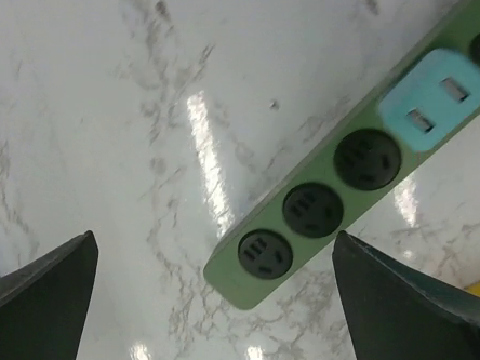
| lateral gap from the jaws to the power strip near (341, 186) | 7.5 centimeters right. |
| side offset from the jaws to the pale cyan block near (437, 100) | 9.5 centimeters right. |
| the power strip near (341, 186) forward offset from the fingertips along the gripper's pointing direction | 8.1 centimeters. |
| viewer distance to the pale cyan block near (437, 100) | 18.0 centimeters. |
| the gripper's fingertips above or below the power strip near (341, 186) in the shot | Below. |
